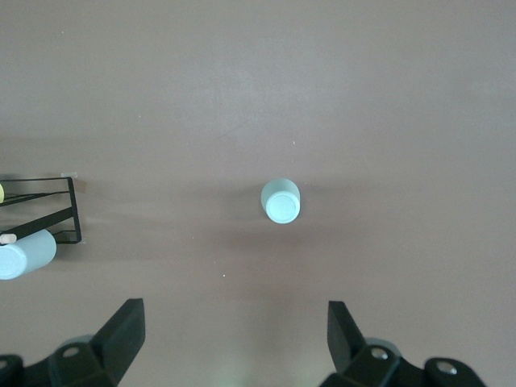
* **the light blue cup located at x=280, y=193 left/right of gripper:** right
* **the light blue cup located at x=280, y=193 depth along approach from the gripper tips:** 35 cm
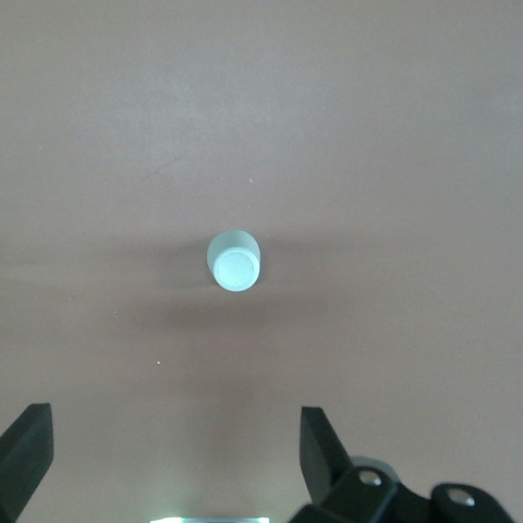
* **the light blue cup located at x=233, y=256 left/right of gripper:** right
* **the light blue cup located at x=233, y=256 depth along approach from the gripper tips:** 34 cm
